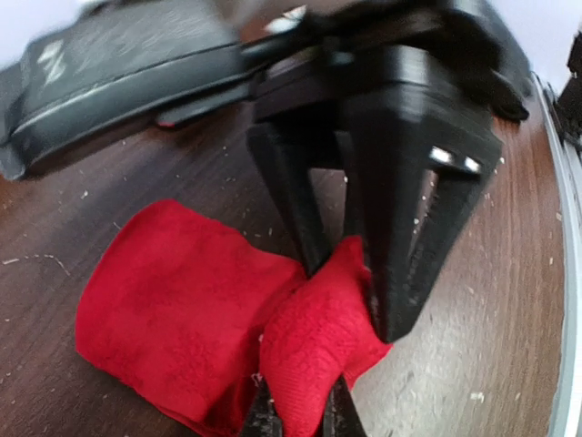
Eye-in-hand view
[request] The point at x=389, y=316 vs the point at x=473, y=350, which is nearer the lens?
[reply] The point at x=389, y=316
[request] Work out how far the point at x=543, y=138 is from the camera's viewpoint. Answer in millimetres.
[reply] 269 mm
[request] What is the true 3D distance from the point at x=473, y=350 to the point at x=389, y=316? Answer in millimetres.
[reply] 72 mm
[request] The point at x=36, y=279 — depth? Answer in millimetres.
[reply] 115 mm
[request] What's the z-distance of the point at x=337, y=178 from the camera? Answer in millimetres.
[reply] 177 mm
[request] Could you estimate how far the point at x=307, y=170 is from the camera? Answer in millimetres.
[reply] 114 mm
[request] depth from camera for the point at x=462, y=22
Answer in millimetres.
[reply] 48 mm
